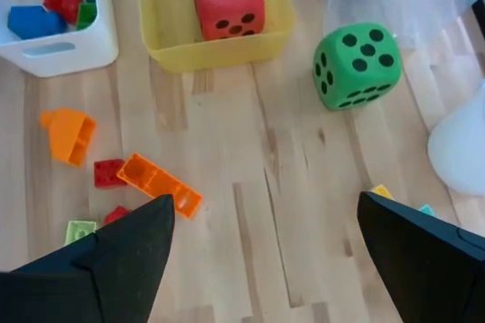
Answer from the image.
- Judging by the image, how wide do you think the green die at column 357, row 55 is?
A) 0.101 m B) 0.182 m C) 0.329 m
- A
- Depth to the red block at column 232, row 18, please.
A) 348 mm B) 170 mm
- A
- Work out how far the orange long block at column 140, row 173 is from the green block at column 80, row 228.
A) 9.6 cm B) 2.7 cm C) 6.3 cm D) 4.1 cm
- A
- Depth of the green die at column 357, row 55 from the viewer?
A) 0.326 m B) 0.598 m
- A
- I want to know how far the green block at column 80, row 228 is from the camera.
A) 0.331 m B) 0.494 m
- A
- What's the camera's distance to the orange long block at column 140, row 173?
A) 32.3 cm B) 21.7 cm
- A
